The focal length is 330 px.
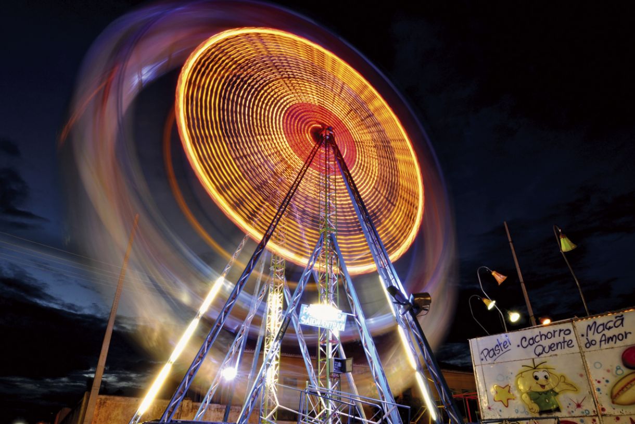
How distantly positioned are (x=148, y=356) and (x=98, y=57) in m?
43.2

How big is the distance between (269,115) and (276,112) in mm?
416

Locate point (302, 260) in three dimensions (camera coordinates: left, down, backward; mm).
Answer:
(792, 2599, -17781)

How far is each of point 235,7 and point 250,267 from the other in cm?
1032

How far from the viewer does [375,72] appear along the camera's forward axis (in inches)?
554

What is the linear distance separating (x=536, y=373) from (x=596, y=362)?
140 cm

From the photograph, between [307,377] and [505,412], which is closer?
[505,412]

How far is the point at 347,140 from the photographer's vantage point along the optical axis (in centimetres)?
1941

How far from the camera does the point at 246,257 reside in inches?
1070

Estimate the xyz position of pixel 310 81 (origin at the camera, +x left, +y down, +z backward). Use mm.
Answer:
(353, -6553, -16734)

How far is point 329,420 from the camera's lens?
9.30m

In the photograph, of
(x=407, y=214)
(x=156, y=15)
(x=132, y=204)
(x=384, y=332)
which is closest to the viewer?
(x=156, y=15)

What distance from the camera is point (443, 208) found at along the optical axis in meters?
15.3

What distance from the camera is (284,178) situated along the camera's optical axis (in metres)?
18.5

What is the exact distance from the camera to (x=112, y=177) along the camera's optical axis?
18.8m

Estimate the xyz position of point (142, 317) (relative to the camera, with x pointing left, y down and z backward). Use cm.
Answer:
(1968, 1188, -3753)

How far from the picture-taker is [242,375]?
1143 inches

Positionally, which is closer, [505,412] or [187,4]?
[505,412]

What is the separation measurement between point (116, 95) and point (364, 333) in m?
13.5

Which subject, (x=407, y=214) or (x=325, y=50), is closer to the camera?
(x=325, y=50)

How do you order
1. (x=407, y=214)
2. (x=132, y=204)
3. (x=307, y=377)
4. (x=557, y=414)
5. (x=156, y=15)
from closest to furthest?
(x=557, y=414) → (x=156, y=15) → (x=407, y=214) → (x=132, y=204) → (x=307, y=377)

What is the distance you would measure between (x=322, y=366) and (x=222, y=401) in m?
11.6

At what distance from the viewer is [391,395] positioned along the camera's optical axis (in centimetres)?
1003
